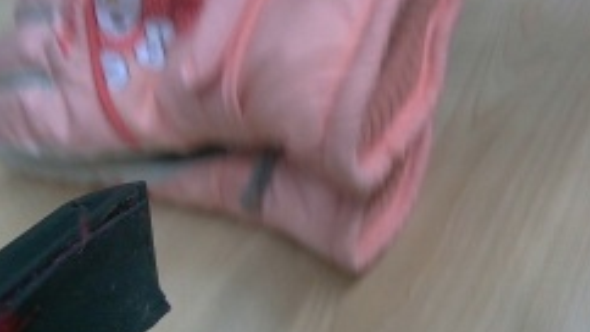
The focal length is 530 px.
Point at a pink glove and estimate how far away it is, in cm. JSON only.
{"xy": [262, 45], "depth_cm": 16.5}
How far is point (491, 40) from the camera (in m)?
0.289
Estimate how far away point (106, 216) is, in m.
0.076
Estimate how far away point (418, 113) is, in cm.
18.0
